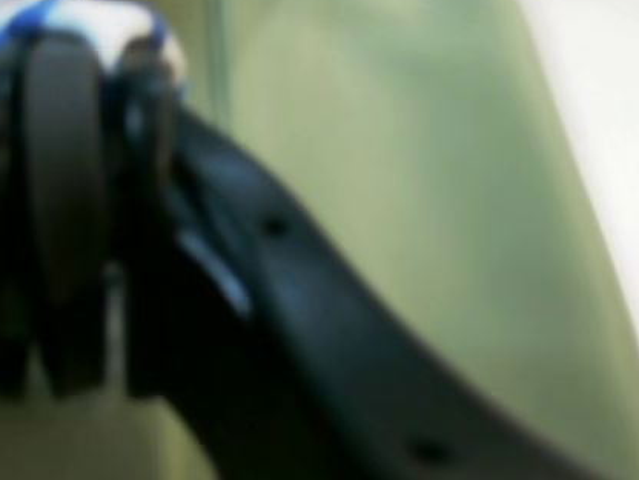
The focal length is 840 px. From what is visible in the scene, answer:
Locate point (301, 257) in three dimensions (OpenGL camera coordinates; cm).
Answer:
(-0.2, -0.2, -8.2)

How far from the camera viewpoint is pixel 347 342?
0.072 m

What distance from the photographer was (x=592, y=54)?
1.425ft

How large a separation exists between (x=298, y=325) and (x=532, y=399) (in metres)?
0.278

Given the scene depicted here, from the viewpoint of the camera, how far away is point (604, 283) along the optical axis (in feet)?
1.212

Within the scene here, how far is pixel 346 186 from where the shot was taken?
0.351m

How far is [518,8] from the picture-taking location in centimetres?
43.1

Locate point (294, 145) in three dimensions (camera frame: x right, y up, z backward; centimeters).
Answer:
(-1.1, 3.9, -35.0)

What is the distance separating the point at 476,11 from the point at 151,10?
0.158m

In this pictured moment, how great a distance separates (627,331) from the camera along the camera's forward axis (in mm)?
363

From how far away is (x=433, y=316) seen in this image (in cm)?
33.9

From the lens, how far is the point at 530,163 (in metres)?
0.384

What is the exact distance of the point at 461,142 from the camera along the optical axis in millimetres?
379

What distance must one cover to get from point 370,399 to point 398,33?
0.348 metres

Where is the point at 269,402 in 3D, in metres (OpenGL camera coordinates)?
(-0.005, -0.014, -0.075)
